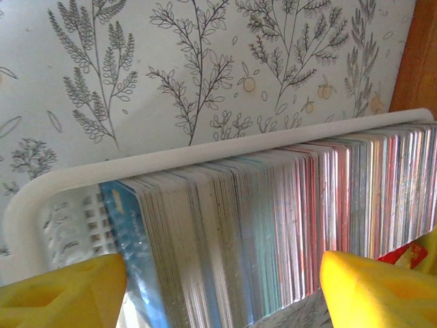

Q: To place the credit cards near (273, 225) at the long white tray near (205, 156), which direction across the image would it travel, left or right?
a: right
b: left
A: b
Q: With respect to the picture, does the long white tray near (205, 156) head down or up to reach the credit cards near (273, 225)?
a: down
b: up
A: a
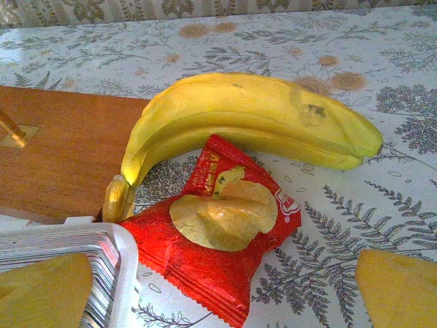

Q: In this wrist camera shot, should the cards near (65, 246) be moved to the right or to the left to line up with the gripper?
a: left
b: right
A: b
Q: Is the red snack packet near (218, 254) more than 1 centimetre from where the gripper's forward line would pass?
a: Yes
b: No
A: a
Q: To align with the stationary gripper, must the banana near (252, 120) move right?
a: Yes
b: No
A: b
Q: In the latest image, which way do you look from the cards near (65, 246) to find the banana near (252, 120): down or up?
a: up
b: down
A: a
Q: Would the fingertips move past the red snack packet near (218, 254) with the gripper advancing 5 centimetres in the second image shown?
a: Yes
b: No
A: a
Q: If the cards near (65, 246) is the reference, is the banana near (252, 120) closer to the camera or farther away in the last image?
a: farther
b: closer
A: a
